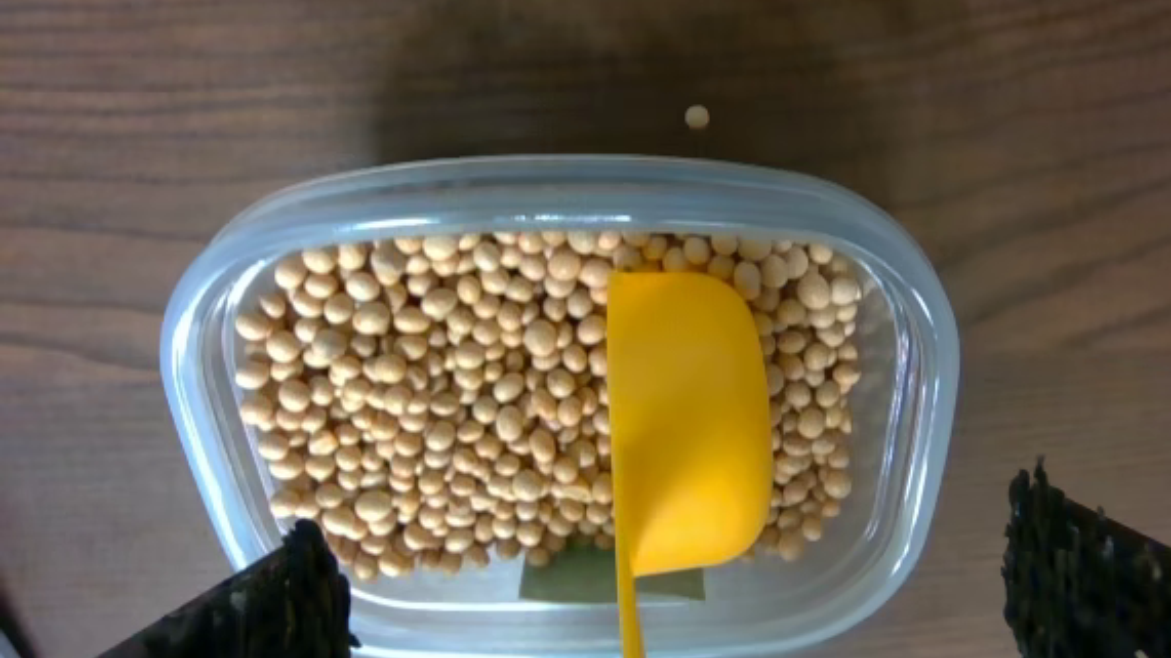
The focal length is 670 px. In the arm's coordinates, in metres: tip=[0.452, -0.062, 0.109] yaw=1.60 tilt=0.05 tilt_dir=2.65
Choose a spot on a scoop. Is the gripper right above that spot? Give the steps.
Scoop: at (688, 404)
Spot straight below the gripper: (645, 430)
Offset right in the image ≈ 0.008 m
Offset up in the image ≈ 0.004 m
Image right, in the arm's axes = (cos(yaw), sin(yaw)) = (cos(1.60), sin(1.60)) = (-0.029, 1.000)
Image up, in the arm's axes = (-sin(yaw), cos(yaw)) = (-1.000, -0.029)
Move = offset right × image right + offset up × image up = 0.008 × (-0.029, 1.000) + 0.004 × (-1.000, -0.029) = (-0.004, 0.008) m
Target = tip + move = (0.452, -0.062) + (-0.004, 0.008) = (0.448, -0.054) m
Distance to move = √((-0.004)² + 0.008²) = 0.009 m
Lined up (within 0.02 m)? 0.009 < 0.02, so yes
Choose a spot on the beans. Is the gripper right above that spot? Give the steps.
Beans: at (454, 413)
Spot straight below the gripper: (645, 430)
Offset right in the image ≈ -0.045 m
Offset up in the image ≈ -0.009 m (measured parallel to the ground, though from here the point appears above the landing spot)
Image right, in the arm's axes = (cos(yaw), sin(yaw)) = (cos(1.60), sin(1.60)) = (-0.029, 1.000)
Image up, in the arm's axes = (-sin(yaw), cos(yaw)) = (-1.000, -0.029)
Move = offset right × image right + offset up × image up = -0.045 × (-0.029, 1.000) + (-0.009) × (-1.000, -0.029) = (0.010, -0.045) m
Target = tip + move = (0.452, -0.062) + (0.010, -0.045) = (0.462, -0.107) m
Distance to move = √(0.010² + (-0.045)²) = 0.046 m
Lined up (within 0.02 m)? 0.046 ≥ 0.02, so no
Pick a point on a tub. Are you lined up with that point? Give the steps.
Tub: at (206, 312)
Spot straight below the gripper: (645, 430)
Offset right in the image ≈ -0.086 m
Offset up in the image ≈ 0.023 m
Image right, in the arm's axes = (cos(yaw), sin(yaw)) = (cos(1.60), sin(1.60)) = (-0.029, 1.000)
Image up, in the arm's axes = (-sin(yaw), cos(yaw)) = (-1.000, -0.029)
Move = offset right × image right + offset up × image up = -0.086 × (-0.029, 1.000) + 0.023 × (-1.000, -0.029) = (-0.021, -0.087) m
Target = tip + move = (0.452, -0.062) + (-0.021, -0.087) = (0.431, -0.149) m
Distance to move = √((-0.021)² + (-0.087)²) = 0.089 m
Lined up (within 0.02 m)? 0.089 ≥ 0.02, so no
